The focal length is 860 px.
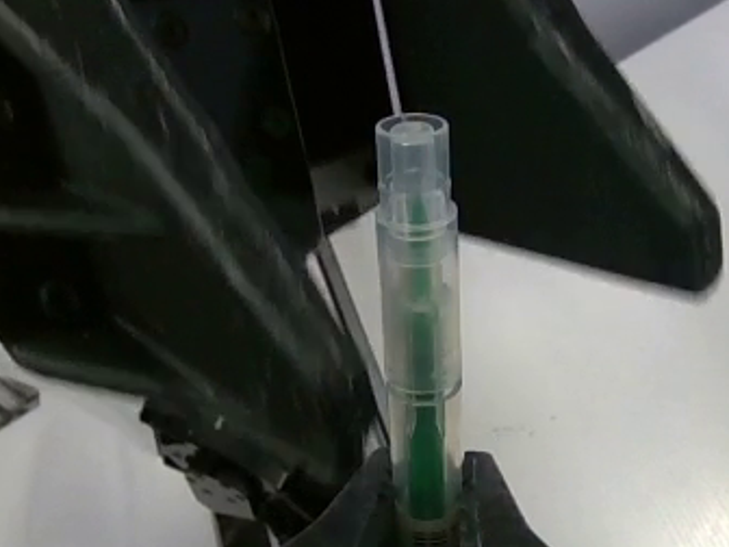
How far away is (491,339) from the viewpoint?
0.56 m

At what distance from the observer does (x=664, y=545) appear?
412 millimetres

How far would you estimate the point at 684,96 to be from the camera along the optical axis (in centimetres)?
61.9

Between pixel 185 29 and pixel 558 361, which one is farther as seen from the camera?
pixel 558 361

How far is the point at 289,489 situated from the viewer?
0.46 m

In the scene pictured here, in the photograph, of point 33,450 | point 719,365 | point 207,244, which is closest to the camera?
point 207,244

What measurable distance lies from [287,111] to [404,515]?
3.16 inches

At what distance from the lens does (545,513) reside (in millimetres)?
459

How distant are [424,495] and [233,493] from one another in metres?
0.33

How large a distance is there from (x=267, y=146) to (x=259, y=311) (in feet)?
0.25

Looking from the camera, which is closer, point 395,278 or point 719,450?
point 395,278

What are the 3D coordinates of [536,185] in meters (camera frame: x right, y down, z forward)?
(0.027, -0.014, 0.134)

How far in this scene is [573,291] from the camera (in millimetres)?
552

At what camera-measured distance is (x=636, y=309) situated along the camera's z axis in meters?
0.52

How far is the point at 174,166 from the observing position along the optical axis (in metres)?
0.10

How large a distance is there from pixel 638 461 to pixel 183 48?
37.6 cm

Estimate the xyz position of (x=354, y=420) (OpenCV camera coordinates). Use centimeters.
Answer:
(-0.1, 1.6, 9.0)

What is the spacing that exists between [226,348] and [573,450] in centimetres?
40.7

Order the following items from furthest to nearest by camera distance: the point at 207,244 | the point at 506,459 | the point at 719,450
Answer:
the point at 506,459
the point at 719,450
the point at 207,244

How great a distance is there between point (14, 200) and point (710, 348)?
42.7cm

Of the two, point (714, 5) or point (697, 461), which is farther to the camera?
point (714, 5)

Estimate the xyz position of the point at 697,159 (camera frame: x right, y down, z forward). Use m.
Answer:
(0.230, -0.079, 0.575)

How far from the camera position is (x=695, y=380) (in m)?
0.47
